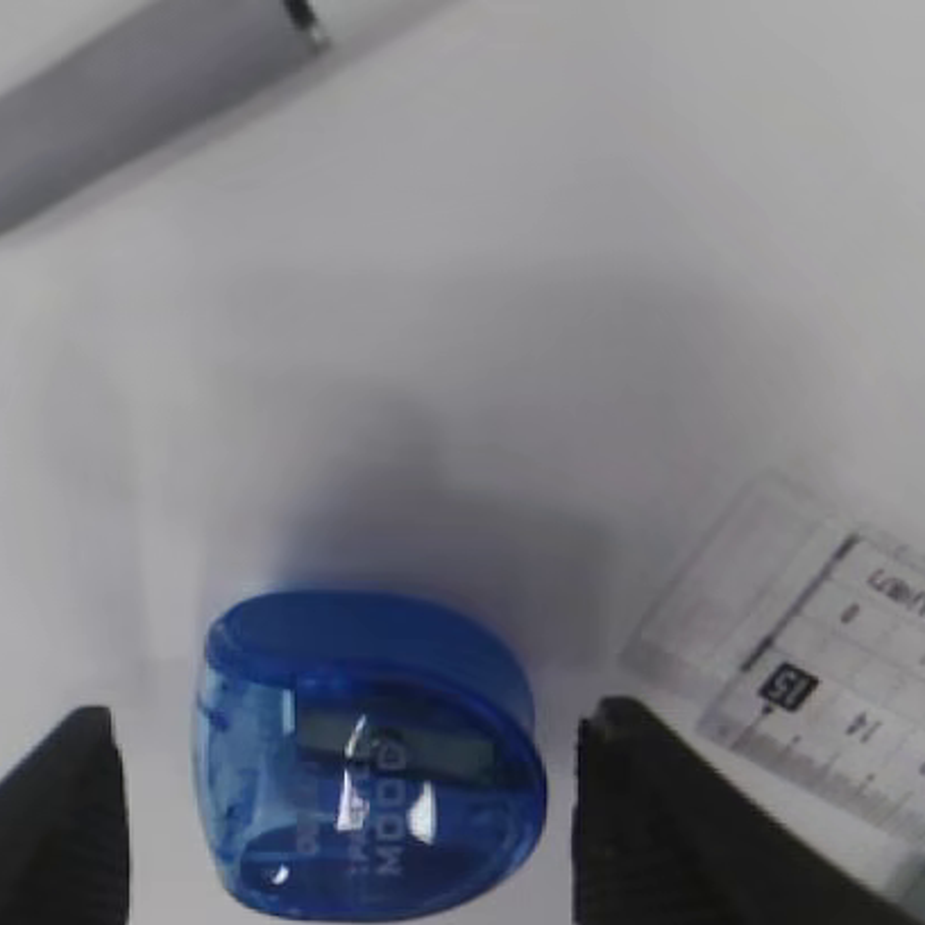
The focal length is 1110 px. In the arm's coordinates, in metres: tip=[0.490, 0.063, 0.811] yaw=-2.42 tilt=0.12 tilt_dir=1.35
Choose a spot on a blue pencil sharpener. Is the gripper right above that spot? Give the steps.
Blue pencil sharpener: pixel (368, 769)
Spot straight below the gripper: (345, 735)
Gap right in the image ≈ 0.002 m
Gap up in the image ≈ -0.005 m
Image right, in the arm's axes = (cos(yaw), sin(yaw)) = (cos(-2.42), sin(-2.42)) = (-0.751, -0.661)
Image up, in the arm's axes = (-sin(yaw), cos(yaw)) = (0.661, -0.751)
Move = gap right × image right + gap up × image up = 0.002 × (-0.751, -0.661) + (-0.005) × (0.661, -0.751) = (-0.005, 0.002) m
New position = tip + move = (0.490, 0.063) + (-0.005, 0.002) = (0.485, 0.065) m
Distance to move = √((-0.005)² + 0.002²) = 0.005 m
Lined up (within 0.02 m)? 0.005 < 0.02, so yes
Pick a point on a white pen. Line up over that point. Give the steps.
White pen: pixel (182, 62)
Spot straight below the gripper: (345, 735)
Gap right in the image ≈ -0.016 m
Gap up in the image ≈ 0.066 m
Image right, in the arm's axes = (cos(yaw), sin(yaw)) = (cos(-2.42), sin(-2.42)) = (-0.751, -0.661)
Image up, in the arm's axes = (-sin(yaw), cos(yaw)) = (0.661, -0.751)
Move = gap right × image right + gap up × image up = -0.016 × (-0.751, -0.661) + 0.066 × (0.661, -0.751) = (0.056, -0.039) m
New position = tip + move = (0.490, 0.063) + (0.056, -0.039) = (0.546, 0.024) m
Distance to move = √(0.056² + (-0.039)²) = 0.068 m
Lined up to begin with (within 0.02 m)? 0.068 ≥ 0.02, so no
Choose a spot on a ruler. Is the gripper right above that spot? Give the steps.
Ruler: pixel (837, 656)
Spot straight below the gripper: (345, 735)
Gap right in the image ≈ 0.052 m
Gap up in the image ≈ 0.009 m
Image right, in the arm's axes = (cos(yaw), sin(yaw)) = (cos(-2.42), sin(-2.42)) = (-0.751, -0.661)
Image up, in the arm's axes = (-sin(yaw), cos(yaw)) = (0.661, -0.751)
Move = gap right × image right + gap up × image up = 0.052 × (-0.751, -0.661) + 0.009 × (0.661, -0.751) = (-0.033, -0.041) m
New position = tip + move = (0.490, 0.063) + (-0.033, -0.041) = (0.457, 0.022) m
Distance to move = √((-0.033)² + (-0.041)²) = 0.053 m
Lined up (within 0.02 m)? 0.053 ≥ 0.02, so no
